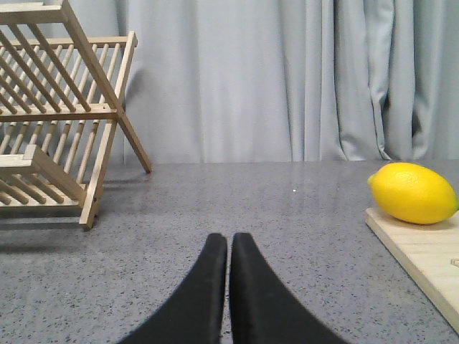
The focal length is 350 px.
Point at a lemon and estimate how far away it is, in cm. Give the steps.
Pixel: (413, 193)
Edges: (404, 221), (422, 166)
Size in the image = √((422 − 404)² + (221 − 166)²) = 58 px
Actual size ≈ 6.2 cm
Distance from the camera = focal length × actual size ÷ size in the image = 350 × 6.2 ÷ 58 = 37.4 cm
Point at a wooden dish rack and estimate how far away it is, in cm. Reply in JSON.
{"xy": [57, 115], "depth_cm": 52.9}
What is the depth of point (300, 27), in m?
0.716
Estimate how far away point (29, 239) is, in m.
0.438
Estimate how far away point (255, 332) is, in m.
0.064
